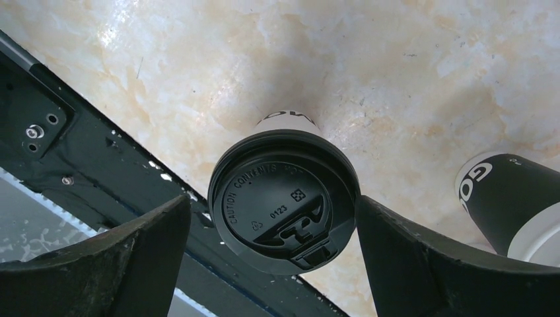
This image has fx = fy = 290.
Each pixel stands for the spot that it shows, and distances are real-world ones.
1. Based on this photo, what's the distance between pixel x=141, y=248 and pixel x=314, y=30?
roughly 20.1 centimetres
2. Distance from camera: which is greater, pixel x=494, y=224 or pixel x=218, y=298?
The farther one is pixel x=218, y=298.
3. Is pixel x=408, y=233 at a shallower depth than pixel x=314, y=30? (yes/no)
Yes.
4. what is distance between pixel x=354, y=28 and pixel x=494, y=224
About 18.3 centimetres, straight-line.
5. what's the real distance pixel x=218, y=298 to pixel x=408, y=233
31.6 centimetres or so.
